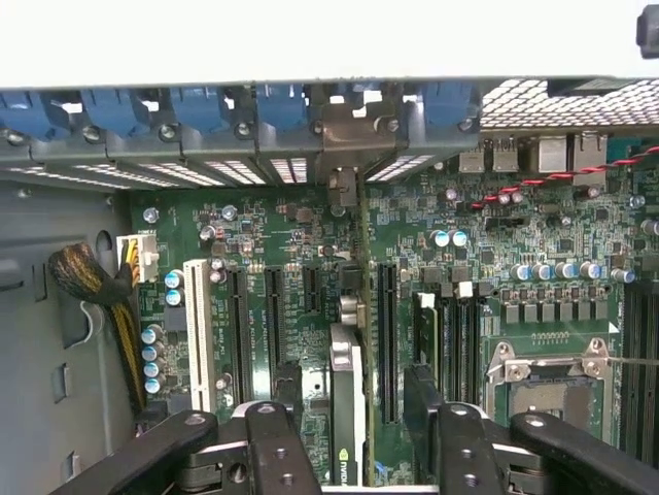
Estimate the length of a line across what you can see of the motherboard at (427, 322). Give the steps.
True size ≈ 27.0 cm
Edge pixels: (144, 344), (623, 307)
Size in the image = √((623 − 144)² + (344 − 307)²) = 480 px
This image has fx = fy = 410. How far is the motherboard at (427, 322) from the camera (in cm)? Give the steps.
Depth = focal length × true size ÷ size in the image = 410 × 27.0 ÷ 480 = 23.1 cm
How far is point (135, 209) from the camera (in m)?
0.216
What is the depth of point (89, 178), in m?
0.151
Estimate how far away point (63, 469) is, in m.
0.162
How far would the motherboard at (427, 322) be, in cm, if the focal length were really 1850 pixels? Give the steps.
Depth = focal length × true size ÷ size in the image = 1850 × 27.0 ÷ 480 = 104.1 cm
